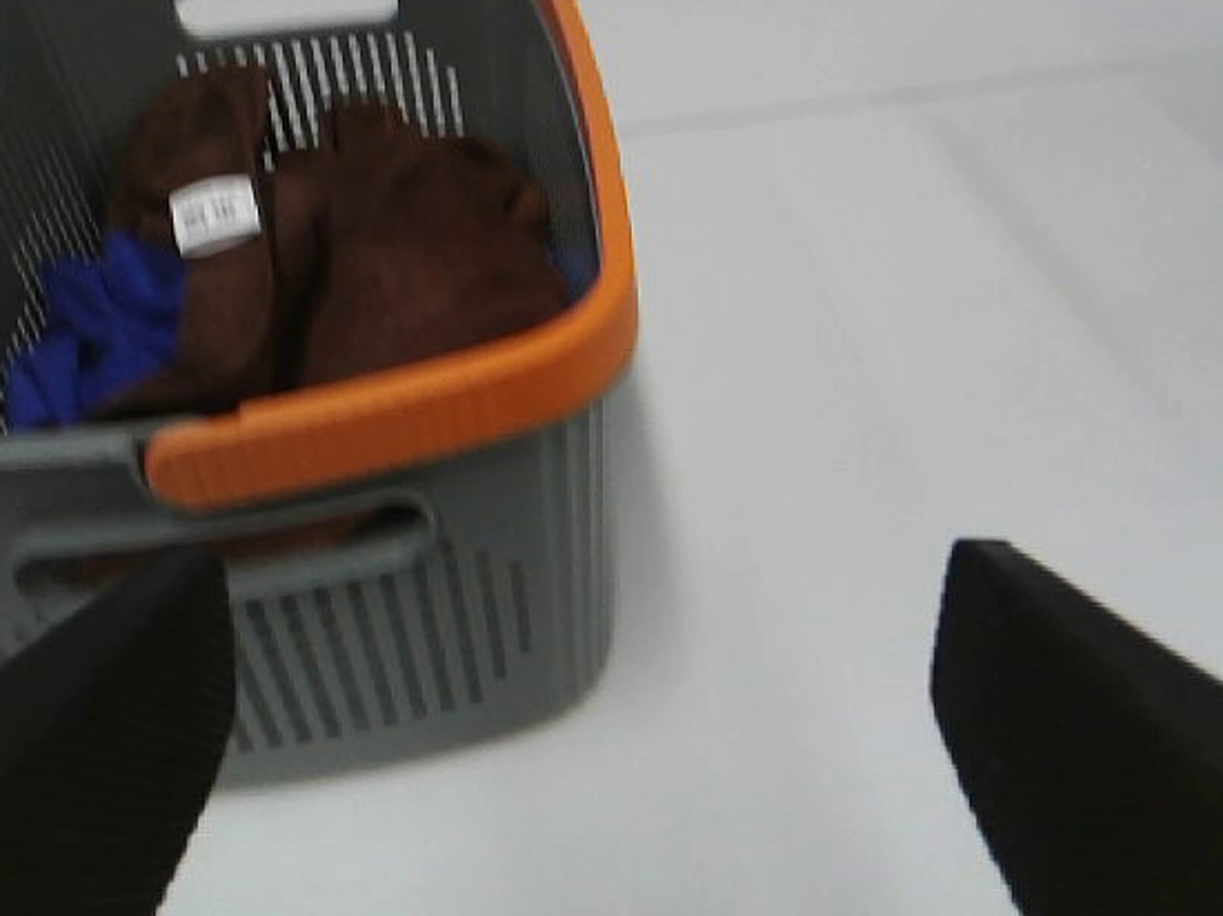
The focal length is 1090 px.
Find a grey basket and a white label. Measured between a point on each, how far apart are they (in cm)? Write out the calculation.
Grey basket: at (448, 625), depth: about 37.0 cm
White label: at (212, 210), depth: about 45.8 cm
Gap across the image: about 18.5 cm
Depth gap = 45.8 - 37.0 = 8.8 cm
Distance = sqrt(gap across the image^2 + depth gap^2) = sqrt(18.5^2 + 8.8^2) = 20.5 cm
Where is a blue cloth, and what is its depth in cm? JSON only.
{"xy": [112, 305], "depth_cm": 49.4}
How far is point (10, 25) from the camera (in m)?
0.52
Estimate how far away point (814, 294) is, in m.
0.63
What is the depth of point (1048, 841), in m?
0.10
